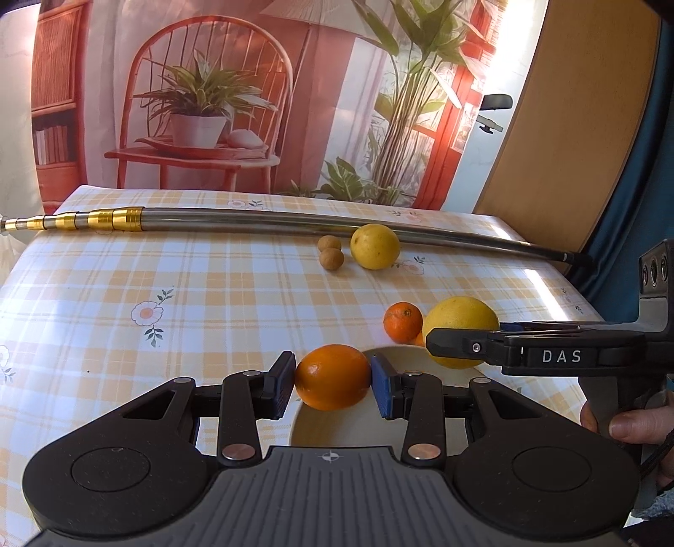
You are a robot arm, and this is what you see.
Question: Taking depth into account, what's the distance between the spot at pixel x=228, y=443 and the spot at pixel x=417, y=147?
[a] 85 cm
[b] 55 cm
Answer: a

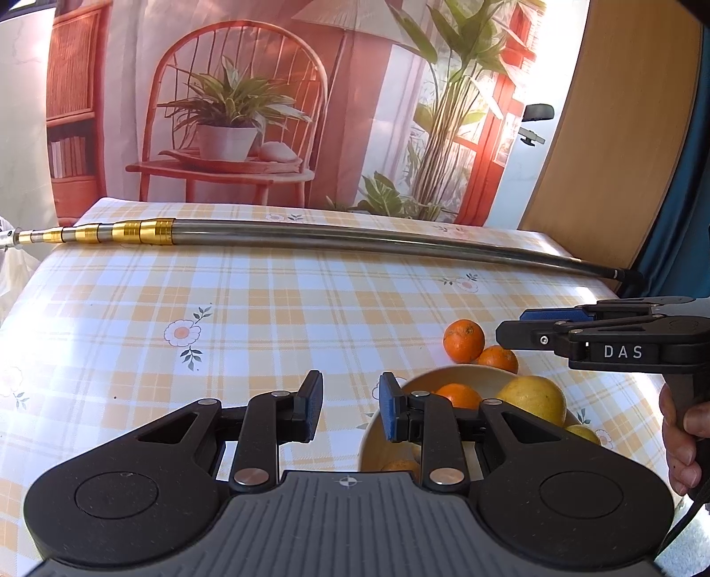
Question: Taking depth into account, what's the distance between the spot at pixel x=379, y=308 and the spot at pixel x=333, y=120?
[a] 55 cm
[b] 35 cm
Answer: a

